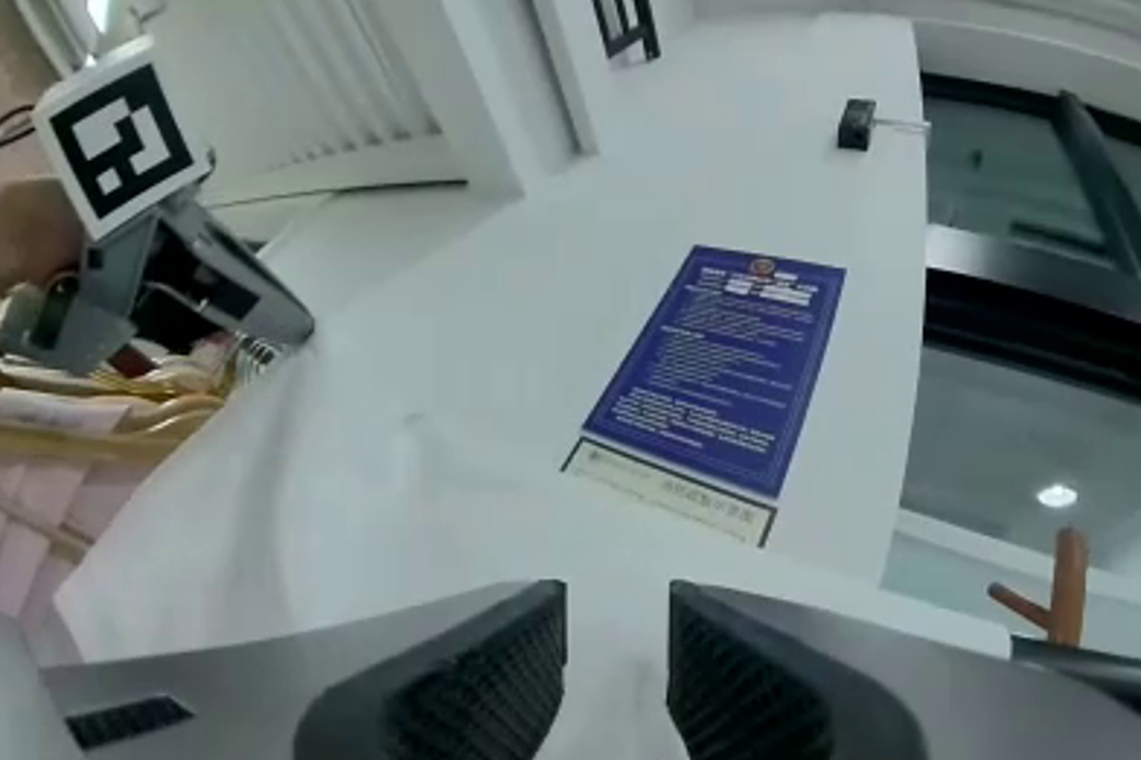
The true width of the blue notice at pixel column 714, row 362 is 281mm.
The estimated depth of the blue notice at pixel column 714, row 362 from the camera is 675mm.
